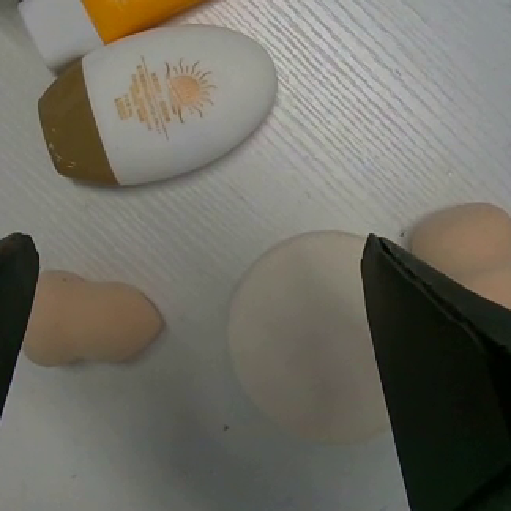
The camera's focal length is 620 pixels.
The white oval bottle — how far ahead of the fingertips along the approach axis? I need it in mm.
99 mm
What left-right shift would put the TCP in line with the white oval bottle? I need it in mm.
23 mm to the left
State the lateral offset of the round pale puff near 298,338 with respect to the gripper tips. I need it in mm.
38 mm to the right
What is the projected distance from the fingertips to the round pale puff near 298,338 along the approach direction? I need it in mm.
35 mm
